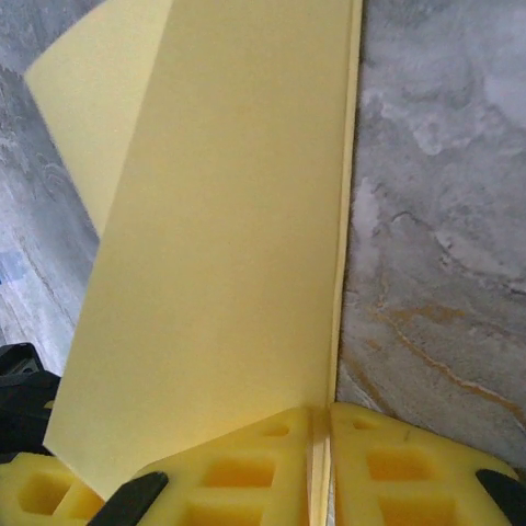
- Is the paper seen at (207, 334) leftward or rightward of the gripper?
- Left, I think.
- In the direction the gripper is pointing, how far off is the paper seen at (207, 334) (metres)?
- Around 0.017m to go.
